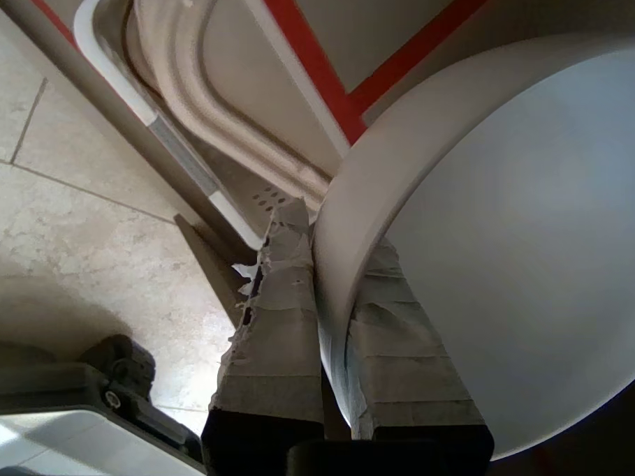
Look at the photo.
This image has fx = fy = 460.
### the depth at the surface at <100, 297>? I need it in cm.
~66.6 cm

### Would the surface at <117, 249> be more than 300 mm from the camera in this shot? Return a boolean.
true

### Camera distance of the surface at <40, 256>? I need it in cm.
~60.0 cm

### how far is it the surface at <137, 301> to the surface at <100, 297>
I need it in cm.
~5.5 cm

